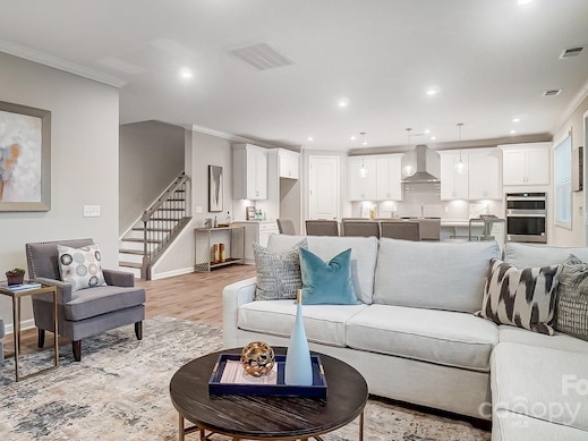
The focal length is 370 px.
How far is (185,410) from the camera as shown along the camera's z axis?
1.36 metres

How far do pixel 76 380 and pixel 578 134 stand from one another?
20.6 feet

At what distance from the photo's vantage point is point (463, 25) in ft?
9.87

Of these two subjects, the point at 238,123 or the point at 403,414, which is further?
the point at 238,123

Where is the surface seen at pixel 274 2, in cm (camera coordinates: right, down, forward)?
(-14, -159, 276)

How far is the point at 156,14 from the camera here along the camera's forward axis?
2.98 metres

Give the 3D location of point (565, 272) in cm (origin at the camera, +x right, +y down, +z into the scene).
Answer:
(153, 29, 201)

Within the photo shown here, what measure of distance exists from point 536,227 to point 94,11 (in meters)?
7.72

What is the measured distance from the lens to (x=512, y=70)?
3967mm

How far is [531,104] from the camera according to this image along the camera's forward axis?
207 inches

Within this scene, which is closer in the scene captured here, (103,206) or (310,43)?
(310,43)

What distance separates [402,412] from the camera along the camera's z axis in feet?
6.98

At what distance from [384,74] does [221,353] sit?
11.5ft

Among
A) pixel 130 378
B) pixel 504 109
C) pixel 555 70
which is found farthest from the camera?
pixel 504 109

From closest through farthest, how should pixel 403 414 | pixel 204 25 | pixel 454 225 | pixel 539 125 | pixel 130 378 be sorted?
pixel 403 414 → pixel 130 378 → pixel 204 25 → pixel 539 125 → pixel 454 225

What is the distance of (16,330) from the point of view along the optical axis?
8.87 ft

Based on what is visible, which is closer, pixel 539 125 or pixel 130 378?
pixel 130 378

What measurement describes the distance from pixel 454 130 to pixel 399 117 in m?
1.67

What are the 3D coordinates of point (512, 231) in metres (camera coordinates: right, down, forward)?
(4.46, 0.23, 7.37)

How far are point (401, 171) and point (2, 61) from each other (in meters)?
7.19

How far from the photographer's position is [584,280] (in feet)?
6.22

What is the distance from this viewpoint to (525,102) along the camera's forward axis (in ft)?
16.9

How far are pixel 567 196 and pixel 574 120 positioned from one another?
1222 millimetres
